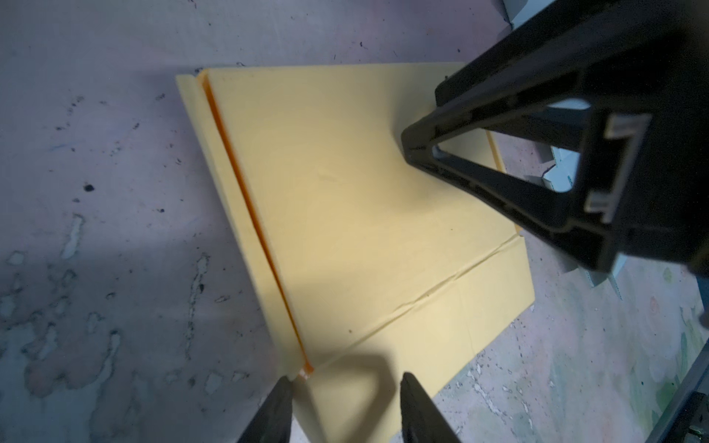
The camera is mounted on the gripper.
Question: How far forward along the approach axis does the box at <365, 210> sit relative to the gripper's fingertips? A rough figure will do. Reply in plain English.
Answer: Projected onto the approach axis, the distance from the fingertips to the box at <365, 210> comes to 0.04 meters.

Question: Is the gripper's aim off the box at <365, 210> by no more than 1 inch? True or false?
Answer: false

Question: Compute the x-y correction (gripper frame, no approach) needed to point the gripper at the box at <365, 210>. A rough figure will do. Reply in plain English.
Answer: In the tool frame, pointing the fingers straight at the box at <365, 210> calls for a shift of 0.01 meters to the right and 0.05 meters up.

